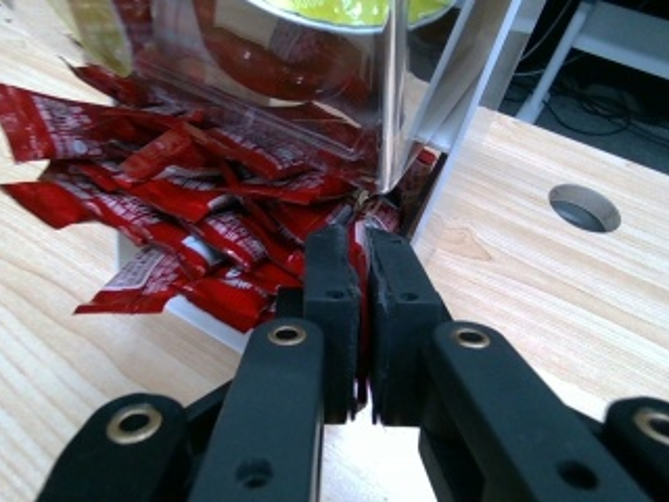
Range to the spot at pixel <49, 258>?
roughly 24.2 centimeters

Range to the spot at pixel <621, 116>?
roughly 177.0 centimeters

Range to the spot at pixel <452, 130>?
roughly 13.2 centimeters

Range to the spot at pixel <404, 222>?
roughly 15.3 centimeters

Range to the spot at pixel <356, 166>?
roughly 10.9 centimeters

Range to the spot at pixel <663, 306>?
roughly 27.8 centimeters

